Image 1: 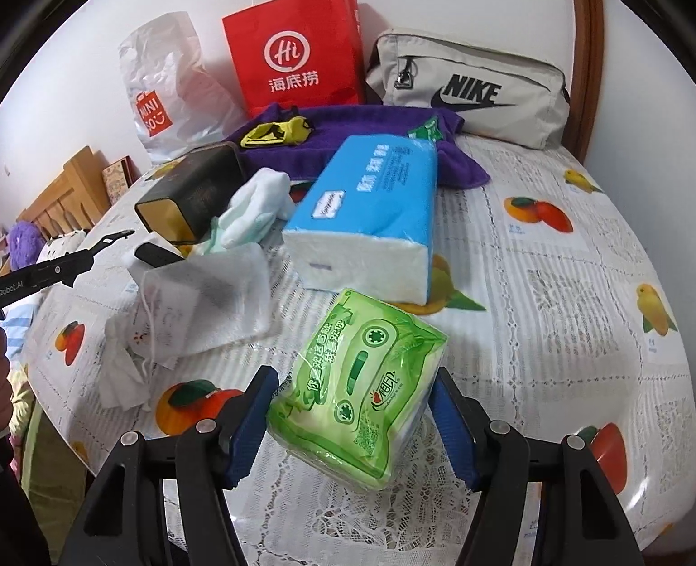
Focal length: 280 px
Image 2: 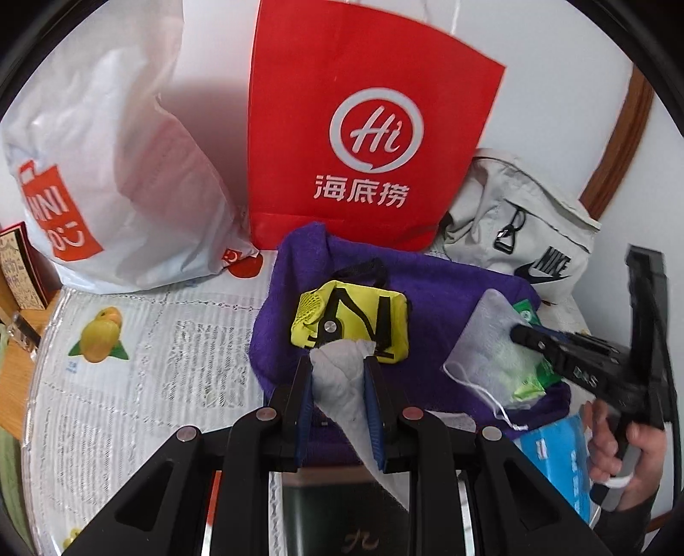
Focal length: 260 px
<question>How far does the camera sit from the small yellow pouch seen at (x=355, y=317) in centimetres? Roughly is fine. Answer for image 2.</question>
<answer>24 centimetres</answer>
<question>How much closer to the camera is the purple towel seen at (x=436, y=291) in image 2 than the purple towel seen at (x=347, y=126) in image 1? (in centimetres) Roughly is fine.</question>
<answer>12 centimetres</answer>
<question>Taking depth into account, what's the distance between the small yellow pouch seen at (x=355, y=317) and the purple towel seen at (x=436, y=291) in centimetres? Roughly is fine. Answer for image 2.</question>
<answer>13 centimetres</answer>
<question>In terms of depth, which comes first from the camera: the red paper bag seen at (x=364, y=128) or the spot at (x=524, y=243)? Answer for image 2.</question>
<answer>the red paper bag seen at (x=364, y=128)</answer>
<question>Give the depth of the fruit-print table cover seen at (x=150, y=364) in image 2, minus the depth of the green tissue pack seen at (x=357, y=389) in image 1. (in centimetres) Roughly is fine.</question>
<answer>9 centimetres</answer>
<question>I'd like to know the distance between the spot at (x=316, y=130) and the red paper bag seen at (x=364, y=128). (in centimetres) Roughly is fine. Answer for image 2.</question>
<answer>4 centimetres</answer>
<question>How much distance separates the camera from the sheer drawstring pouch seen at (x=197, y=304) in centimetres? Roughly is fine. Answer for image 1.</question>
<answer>20 centimetres</answer>
